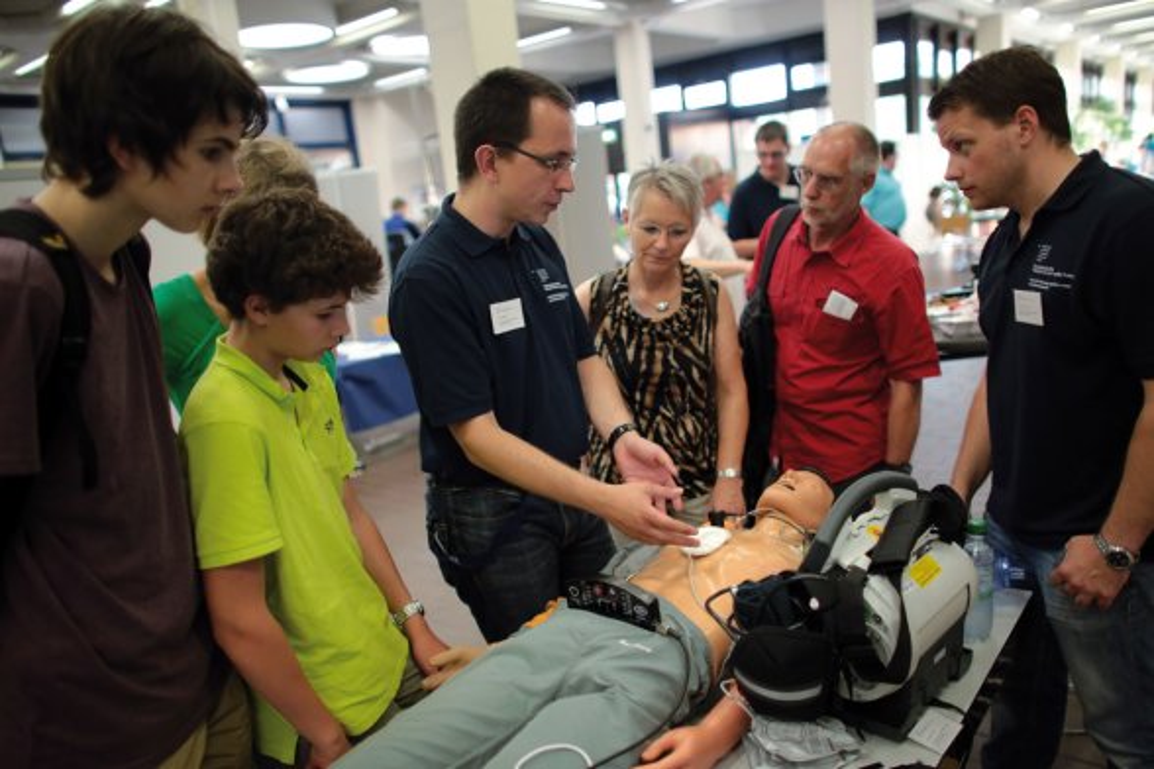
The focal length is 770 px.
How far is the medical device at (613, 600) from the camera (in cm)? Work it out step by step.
Endpoints: (567, 589), (661, 617)
Real size ≈ 18.0 cm
Size in the image = √((661 − 567)² + (617 − 589)²) = 98 px
Depth = focal length × real size / size in the image = 770 × 18.0 / 98 = 141.4 cm
